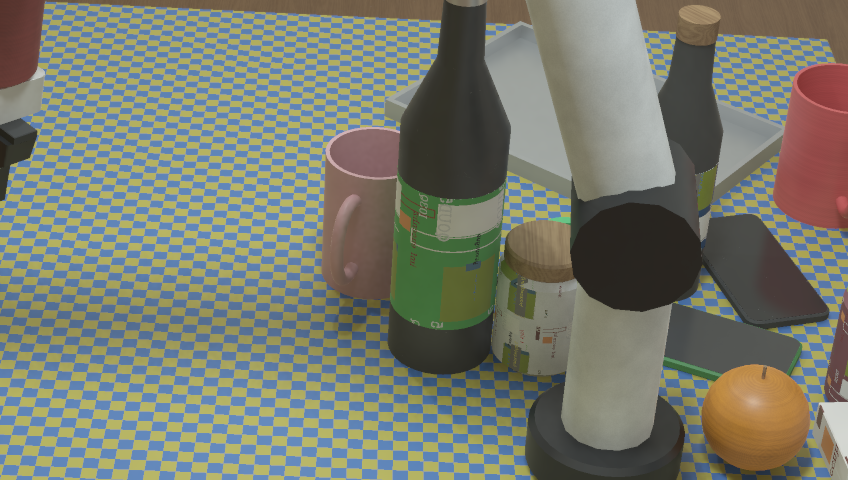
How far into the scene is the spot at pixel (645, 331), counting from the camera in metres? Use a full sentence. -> Looking through the camera, the spot at pixel (645, 331) is about 1.27 m away.
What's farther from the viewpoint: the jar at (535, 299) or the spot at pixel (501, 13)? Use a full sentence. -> Given the jar at (535, 299) and the spot at pixel (501, 13), the farther one from the lens is the spot at pixel (501, 13).
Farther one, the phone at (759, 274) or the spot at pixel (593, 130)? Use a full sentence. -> Looking at the phone at (759, 274) and the spot at pixel (593, 130), the one further back is the phone at (759, 274).
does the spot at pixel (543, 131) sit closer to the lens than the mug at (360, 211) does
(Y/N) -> N
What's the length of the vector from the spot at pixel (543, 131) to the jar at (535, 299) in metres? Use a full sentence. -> The direct distance between the spot at pixel (543, 131) and the jar at (535, 299) works out to 0.36 m.
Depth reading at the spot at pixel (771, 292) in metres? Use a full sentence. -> The scene depth at the spot at pixel (771, 292) is 1.53 m.
